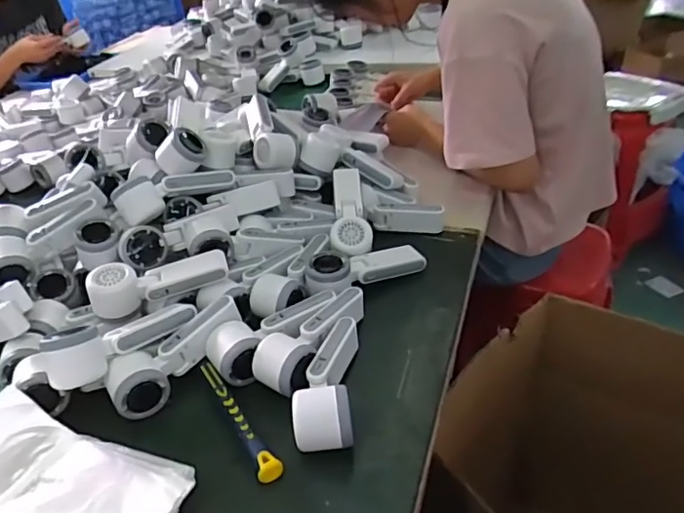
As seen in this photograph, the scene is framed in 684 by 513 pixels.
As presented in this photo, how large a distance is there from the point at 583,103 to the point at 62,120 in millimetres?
1130

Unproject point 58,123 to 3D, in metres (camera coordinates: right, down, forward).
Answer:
(-0.687, -0.322, 1.278)

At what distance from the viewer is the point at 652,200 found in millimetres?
1750

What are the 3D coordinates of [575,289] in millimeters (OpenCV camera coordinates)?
(454, 64, 1103)

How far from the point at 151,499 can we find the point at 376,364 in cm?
27.9

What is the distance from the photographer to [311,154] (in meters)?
0.849

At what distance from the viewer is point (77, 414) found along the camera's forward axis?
0.578 metres

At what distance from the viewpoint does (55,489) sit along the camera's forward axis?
44.8cm

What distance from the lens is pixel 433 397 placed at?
58.1cm

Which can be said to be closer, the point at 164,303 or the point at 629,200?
the point at 164,303

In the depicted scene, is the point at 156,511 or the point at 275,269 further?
the point at 275,269

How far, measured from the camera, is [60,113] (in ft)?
4.203

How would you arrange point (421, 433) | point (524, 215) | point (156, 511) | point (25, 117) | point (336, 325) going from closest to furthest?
point (156, 511)
point (421, 433)
point (336, 325)
point (524, 215)
point (25, 117)

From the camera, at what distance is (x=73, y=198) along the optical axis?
0.730 m

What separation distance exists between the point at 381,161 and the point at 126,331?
0.511 metres

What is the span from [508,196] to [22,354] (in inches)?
30.00

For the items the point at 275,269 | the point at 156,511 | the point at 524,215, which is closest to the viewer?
the point at 156,511

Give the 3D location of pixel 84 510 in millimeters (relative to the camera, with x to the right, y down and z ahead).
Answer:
(-211, 208, 433)

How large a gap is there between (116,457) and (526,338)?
0.755 m

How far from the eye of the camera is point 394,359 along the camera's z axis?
2.068 ft

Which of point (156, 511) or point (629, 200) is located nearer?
point (156, 511)

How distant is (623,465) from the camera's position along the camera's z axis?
1.035 m

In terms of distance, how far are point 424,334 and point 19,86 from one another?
1684 mm
